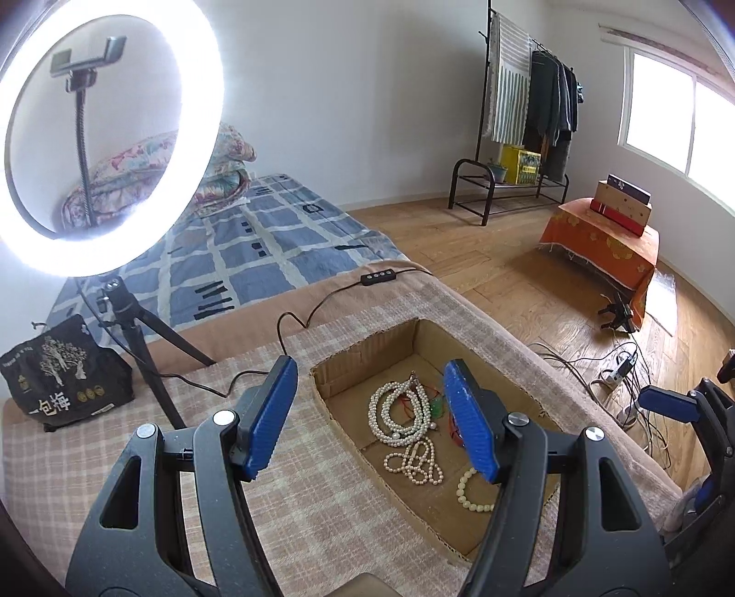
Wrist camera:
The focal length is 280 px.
**Question:** Which object lies further away from the lens, the spot at pixel column 364, row 238 or the spot at pixel column 147, row 243?
**Answer:** spot at pixel column 364, row 238

**Question:** Depth reading at the spot at pixel column 545, row 286, in metres? Digits only.
**Answer:** 1.140

**Question:** What is the Euclidean distance between the spot at pixel column 545, row 286 and the spot at pixel column 484, row 301, in metres? Digits only.
**Answer:** 0.391

**Question:** Guess how far the spot at pixel column 521, row 194 is from the lens. [metres] Digits only.
**Answer:** 2.337

**Question:** How far is the spot at pixel column 512, row 225 from the spot at pixel column 502, row 299, in metres? Digits only.
**Answer:** 0.945

**Question:** Kindly provide the distance between the spot at pixel column 521, row 194 and the spot at pixel column 364, row 238. [metres] Digits only.
**Answer:** 2.341

